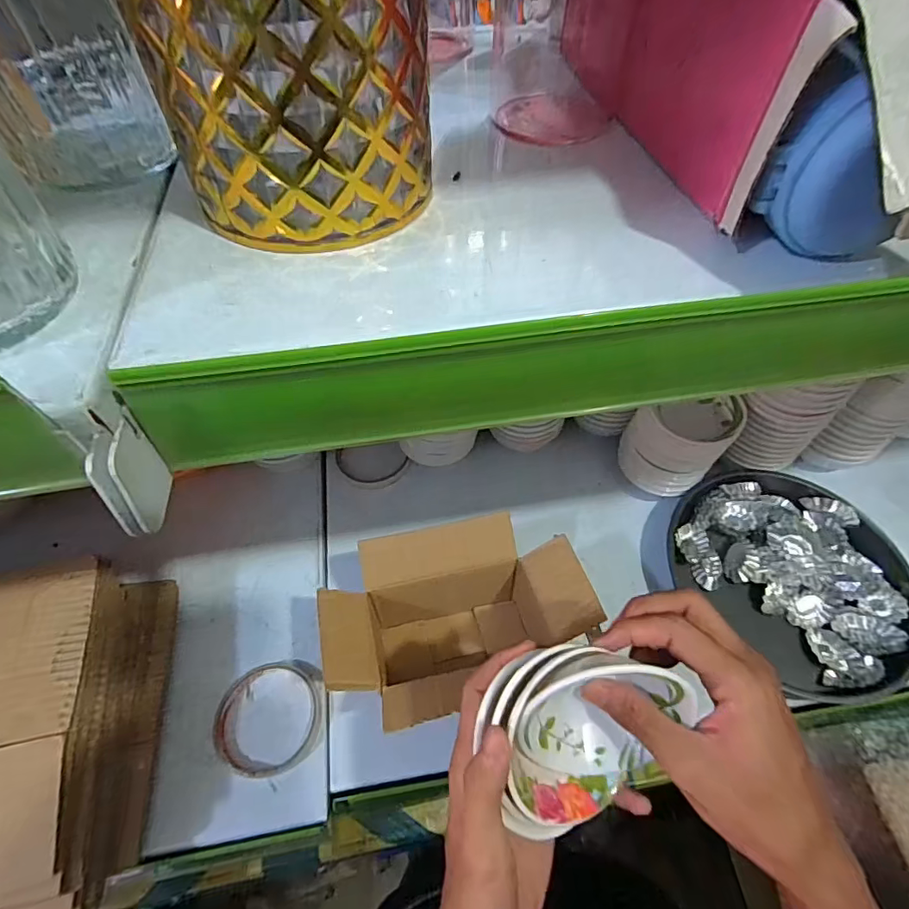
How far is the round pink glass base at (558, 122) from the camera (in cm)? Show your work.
Edge pixels: (492, 121), (609, 118)
Actual size ~ 6.2 cm
Size in pixels = sqrt((609 - 492)**2 + (121 - 118)**2) = 117 px
Focal length ~ 500 px
Depth = focal length * actual size / size in pixels = 500 * 6.2 / 117 = 26.5 cm
